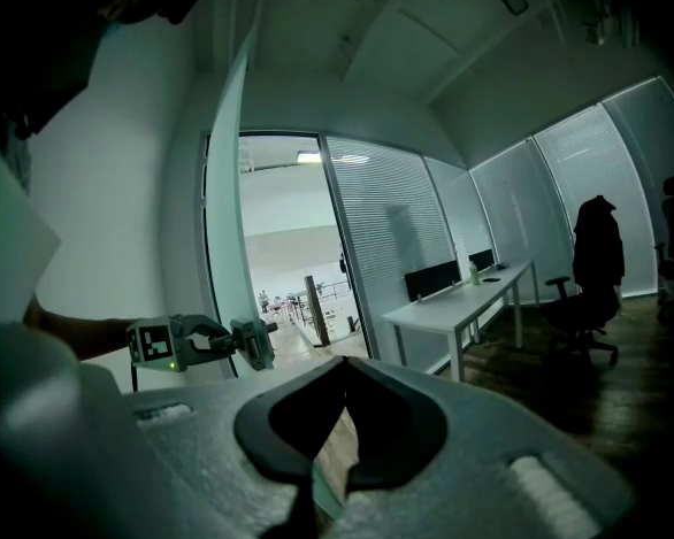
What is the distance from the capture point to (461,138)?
1997mm

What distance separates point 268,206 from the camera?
9.448 ft

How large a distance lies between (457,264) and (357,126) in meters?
1.72

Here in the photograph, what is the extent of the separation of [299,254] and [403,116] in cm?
266.2

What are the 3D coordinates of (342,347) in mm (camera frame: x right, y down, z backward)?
(77, 1310, -2742)

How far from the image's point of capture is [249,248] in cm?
281.6

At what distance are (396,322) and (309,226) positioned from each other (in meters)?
2.48

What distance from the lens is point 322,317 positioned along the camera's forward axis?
294.3cm

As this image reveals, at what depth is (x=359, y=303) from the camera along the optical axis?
1.17 m

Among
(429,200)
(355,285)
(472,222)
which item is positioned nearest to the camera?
(355,285)

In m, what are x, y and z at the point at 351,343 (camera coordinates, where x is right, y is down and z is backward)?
(0.239, 1.274, -2.840)

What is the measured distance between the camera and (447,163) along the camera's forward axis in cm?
192.3

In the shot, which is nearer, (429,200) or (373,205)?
(373,205)

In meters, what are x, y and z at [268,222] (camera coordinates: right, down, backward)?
(-1.191, -0.814, -2.852)

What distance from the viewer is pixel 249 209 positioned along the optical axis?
2765 millimetres

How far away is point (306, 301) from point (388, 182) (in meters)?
2.46

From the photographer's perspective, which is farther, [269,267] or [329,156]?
[269,267]

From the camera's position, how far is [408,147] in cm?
162.0

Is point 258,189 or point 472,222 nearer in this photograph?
point 472,222

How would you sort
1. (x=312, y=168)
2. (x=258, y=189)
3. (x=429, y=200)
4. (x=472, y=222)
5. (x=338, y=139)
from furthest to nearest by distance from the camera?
(x=312, y=168)
(x=258, y=189)
(x=472, y=222)
(x=429, y=200)
(x=338, y=139)

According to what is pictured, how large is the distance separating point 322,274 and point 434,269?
2104 millimetres

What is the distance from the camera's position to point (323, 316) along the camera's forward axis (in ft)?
10.22

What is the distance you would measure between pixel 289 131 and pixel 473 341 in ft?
9.16
